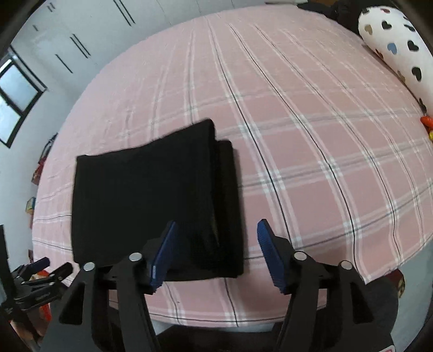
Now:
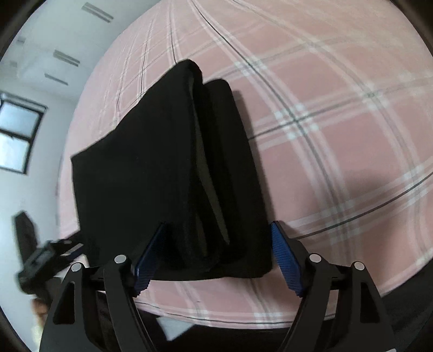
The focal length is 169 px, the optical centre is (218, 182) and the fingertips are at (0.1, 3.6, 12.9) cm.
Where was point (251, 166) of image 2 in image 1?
[237, 206]
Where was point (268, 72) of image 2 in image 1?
[261, 140]
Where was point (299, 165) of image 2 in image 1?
[269, 211]
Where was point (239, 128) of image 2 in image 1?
[234, 178]
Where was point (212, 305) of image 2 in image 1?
[189, 306]
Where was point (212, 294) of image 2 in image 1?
[191, 296]
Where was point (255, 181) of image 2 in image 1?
[238, 216]
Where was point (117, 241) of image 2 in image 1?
[112, 245]
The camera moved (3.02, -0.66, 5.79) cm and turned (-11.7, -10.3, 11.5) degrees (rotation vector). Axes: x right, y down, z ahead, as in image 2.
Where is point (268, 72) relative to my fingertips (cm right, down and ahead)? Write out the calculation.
Match in image 1: (261, 140)
Lens distortion: too large to triangulate
Depth: about 14.0 cm
Right of the camera: about 5.1 cm
Down from the camera: about -11.2 cm
From the fingertips = (right, down, depth) - fingertips = (5.1, -11.2, 14.0) - (0.1, 3.6, 12.9) = (5.0, -14.8, 1.1) cm
Between the fingers? no
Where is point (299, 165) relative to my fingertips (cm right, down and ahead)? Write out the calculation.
Match in image 1: (269, 211)
Lens distortion: small
Corrected for the turn = (269, 211) rotated by (11.7, 10.3, -11.5) degrees = (305, 163)
Disparity in x = 305 - 299 = 6 px, too small to triangulate
Depth: about 11.6 cm
Right of the camera: about 6.1 cm
Down from the camera: about -1.3 cm
From the fingertips = (right, down, depth) - fingertips = (6.1, -1.3, 11.6) - (0.1, 3.6, 12.9) = (6.0, -4.9, -1.3) cm
Between the fingers? no
